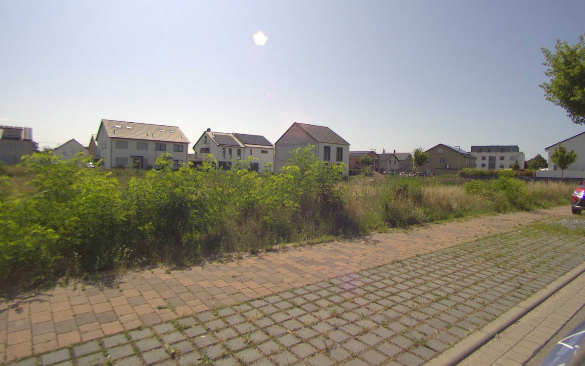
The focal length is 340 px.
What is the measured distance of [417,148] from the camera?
190 feet

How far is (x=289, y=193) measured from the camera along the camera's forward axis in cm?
850

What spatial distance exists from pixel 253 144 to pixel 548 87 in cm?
6912

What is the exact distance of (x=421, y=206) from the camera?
9.98 m

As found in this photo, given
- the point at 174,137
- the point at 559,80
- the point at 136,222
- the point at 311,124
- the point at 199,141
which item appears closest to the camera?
the point at 136,222

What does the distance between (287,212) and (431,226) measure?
3.89 metres

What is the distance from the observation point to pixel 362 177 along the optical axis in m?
49.2

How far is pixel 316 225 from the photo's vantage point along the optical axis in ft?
23.7

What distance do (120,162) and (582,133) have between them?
75.2 meters

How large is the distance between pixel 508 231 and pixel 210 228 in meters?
7.03

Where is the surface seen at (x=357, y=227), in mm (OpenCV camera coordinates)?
(1450, 942, 7559)

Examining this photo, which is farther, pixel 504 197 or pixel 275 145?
pixel 275 145

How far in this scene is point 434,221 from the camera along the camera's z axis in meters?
9.22

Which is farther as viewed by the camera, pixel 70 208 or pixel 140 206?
pixel 140 206

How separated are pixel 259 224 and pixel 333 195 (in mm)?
2005

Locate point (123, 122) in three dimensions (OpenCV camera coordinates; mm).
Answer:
(-32719, -11275, 65822)

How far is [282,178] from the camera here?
9.22 m

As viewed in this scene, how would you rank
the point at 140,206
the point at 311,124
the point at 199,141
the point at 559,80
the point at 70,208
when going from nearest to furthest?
the point at 70,208 < the point at 140,206 < the point at 559,80 < the point at 311,124 < the point at 199,141

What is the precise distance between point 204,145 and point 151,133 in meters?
12.2

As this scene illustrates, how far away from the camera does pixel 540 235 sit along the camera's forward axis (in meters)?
7.77

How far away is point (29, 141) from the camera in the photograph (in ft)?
261

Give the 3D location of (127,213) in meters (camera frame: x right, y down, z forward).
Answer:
(-2.46, 0.44, 5.14)
